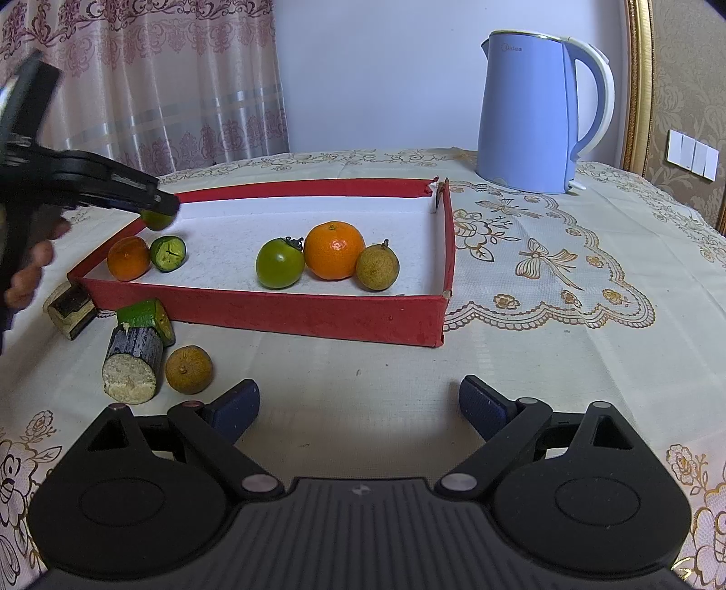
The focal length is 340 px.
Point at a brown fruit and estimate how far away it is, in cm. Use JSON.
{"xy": [378, 267], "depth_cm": 20.7}
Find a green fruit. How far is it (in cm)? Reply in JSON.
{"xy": [279, 263], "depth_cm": 21.2}
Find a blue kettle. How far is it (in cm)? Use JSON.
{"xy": [536, 114], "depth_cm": 33.9}
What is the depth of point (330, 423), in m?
0.14
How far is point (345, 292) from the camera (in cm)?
22.1
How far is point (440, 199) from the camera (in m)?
0.29
